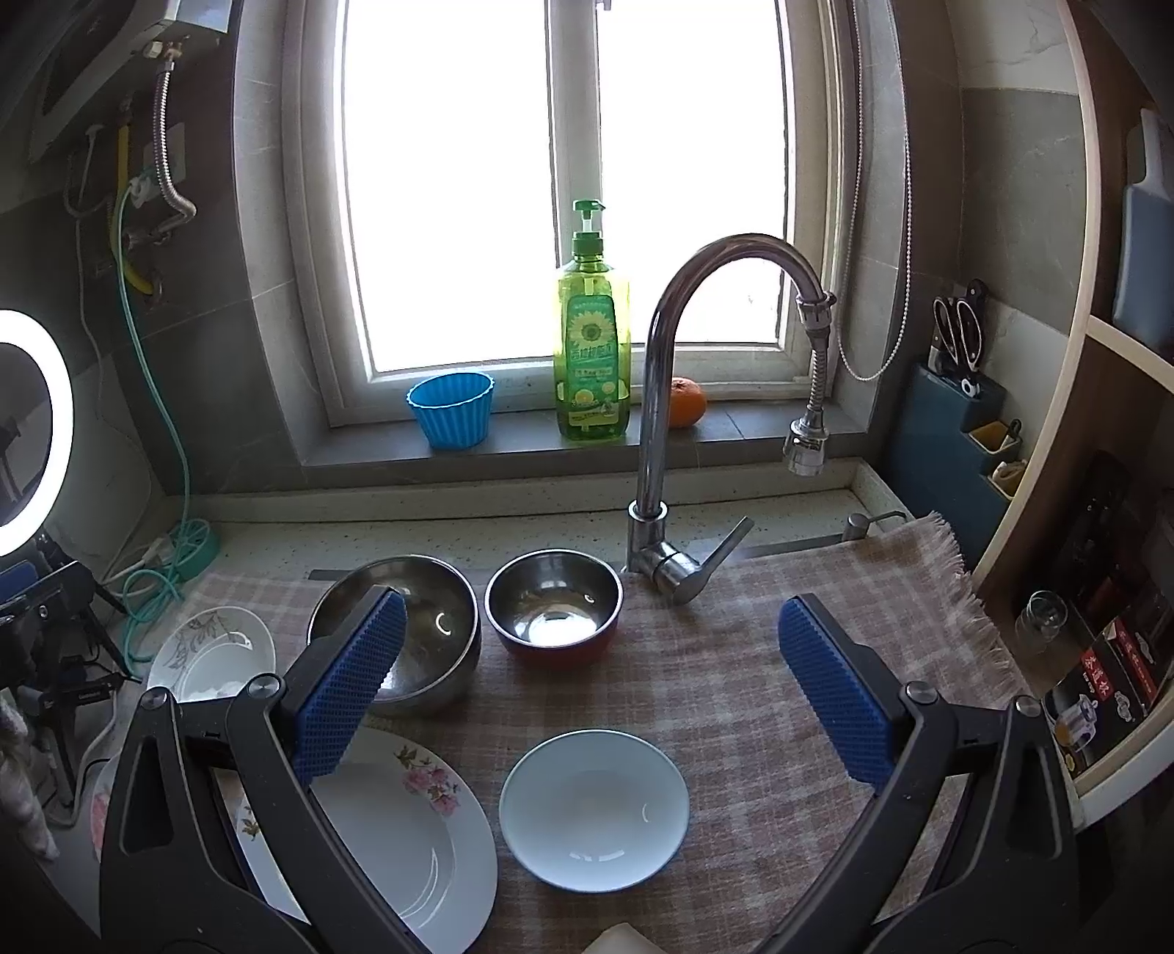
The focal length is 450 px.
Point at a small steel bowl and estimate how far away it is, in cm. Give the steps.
Location: (552, 604)
Edge pixels: (486, 592), (615, 621)
Apparent size = sqrt((615 - 486)^2 + (621 - 592)^2) = 132 px
True size: about 10.9 cm
Depth = focal length * true size / apparent size = 450 * 10.9 / 132 = 37.2 cm
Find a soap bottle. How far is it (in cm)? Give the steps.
Location: (593, 349)
Edge pixels: (558, 320), (628, 320)
Apparent size = 628 - 558 = 70 px
True size: about 7.7 cm
Depth = focal length * true size / apparent size = 450 * 7.7 / 70 = 49.5 cm
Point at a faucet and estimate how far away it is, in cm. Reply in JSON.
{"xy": [670, 568], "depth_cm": 39.4}
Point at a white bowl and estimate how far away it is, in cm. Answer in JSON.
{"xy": [593, 809], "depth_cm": 23.1}
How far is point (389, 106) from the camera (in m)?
0.418
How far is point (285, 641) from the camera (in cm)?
35.5
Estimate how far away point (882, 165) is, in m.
0.401
